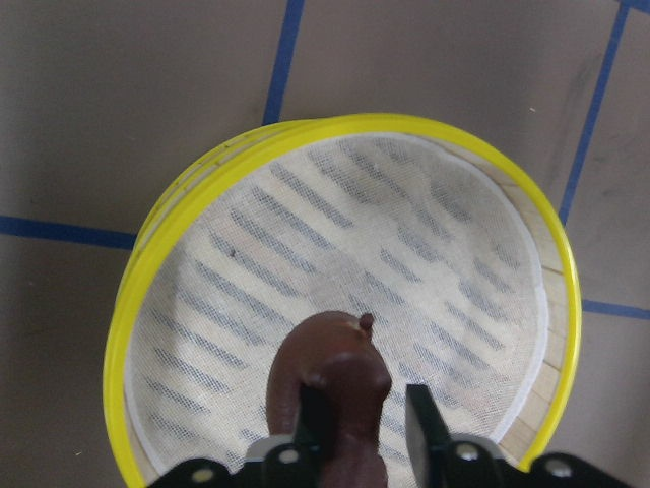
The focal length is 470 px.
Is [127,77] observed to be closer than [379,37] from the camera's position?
Yes

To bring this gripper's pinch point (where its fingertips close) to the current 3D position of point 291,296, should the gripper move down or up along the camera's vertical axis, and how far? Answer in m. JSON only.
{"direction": "up", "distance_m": 0.034}

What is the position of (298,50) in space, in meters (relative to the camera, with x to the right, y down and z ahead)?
(-0.018, -0.118, 0.284)

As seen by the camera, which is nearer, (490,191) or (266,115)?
(490,191)

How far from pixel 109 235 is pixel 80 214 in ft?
0.062

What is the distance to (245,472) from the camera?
11.4 cm

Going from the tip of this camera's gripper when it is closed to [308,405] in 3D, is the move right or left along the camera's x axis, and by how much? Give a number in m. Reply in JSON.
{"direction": "left", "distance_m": 0.018}

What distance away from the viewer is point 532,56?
33.4 cm

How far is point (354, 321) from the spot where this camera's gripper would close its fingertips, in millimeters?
32

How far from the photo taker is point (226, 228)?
8.09 inches

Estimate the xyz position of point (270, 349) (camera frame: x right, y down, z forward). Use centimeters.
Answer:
(-2.7, 4.9, 22.4)

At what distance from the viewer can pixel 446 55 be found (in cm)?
31.4

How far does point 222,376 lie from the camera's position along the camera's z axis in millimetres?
219

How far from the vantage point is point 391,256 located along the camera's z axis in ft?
0.771

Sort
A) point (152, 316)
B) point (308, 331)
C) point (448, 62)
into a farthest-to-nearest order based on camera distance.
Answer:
point (448, 62), point (152, 316), point (308, 331)

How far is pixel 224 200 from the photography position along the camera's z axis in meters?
0.201

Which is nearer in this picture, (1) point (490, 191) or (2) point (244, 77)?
(1) point (490, 191)

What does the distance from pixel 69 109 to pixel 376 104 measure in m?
0.180

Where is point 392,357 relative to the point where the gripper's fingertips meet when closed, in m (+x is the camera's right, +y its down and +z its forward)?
(0.022, 0.001, 0.087)

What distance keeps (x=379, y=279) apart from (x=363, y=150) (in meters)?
0.064

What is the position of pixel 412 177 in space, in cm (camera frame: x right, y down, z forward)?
(4.1, -3.3, 22.8)

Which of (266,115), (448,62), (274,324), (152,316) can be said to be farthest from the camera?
(448,62)

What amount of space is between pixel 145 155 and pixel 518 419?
25.6 centimetres

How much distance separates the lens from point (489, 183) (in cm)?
22.6

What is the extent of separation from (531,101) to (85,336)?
33.8 cm

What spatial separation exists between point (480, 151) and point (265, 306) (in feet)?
0.388

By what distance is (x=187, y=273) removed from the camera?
0.667 feet
